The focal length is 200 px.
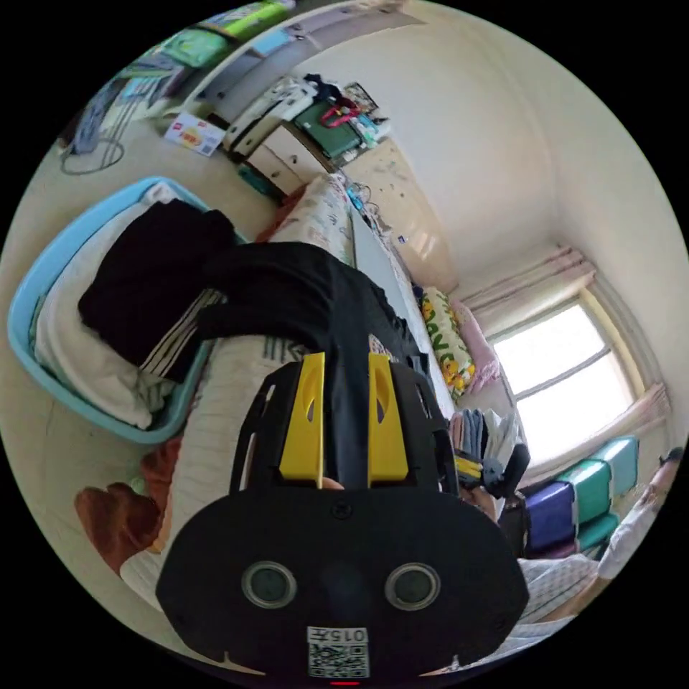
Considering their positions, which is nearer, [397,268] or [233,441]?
[233,441]

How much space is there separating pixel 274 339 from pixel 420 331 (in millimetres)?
1128

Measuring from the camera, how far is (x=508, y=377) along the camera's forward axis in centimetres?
177.9

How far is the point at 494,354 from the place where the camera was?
1.434 metres

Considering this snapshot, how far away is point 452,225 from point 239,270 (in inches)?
96.04

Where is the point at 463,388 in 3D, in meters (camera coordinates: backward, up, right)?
(-1.565, -0.326, 1.014)

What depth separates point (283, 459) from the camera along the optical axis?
6.4 centimetres

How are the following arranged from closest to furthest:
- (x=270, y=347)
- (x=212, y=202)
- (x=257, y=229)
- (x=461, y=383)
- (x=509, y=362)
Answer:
(x=270, y=347) → (x=212, y=202) → (x=257, y=229) → (x=461, y=383) → (x=509, y=362)

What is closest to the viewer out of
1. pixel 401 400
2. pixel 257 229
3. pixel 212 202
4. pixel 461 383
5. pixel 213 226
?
pixel 401 400

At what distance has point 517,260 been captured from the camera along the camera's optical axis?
1.882m

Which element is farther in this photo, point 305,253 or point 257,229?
point 257,229

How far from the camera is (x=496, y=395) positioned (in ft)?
5.337

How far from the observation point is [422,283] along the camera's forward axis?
234.8cm

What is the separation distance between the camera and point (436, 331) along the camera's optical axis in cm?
157.1

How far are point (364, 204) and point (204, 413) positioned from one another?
163.2cm

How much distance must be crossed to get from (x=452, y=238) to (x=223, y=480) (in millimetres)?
2657

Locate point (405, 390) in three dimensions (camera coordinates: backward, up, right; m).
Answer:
(-0.092, -0.018, 0.028)

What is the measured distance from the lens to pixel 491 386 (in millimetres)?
1685

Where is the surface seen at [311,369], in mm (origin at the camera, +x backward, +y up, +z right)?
(-106, -10, -19)

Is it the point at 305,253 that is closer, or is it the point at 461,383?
the point at 305,253

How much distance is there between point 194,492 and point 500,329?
259.4cm

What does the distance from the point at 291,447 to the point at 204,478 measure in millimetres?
104

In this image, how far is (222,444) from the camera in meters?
0.123
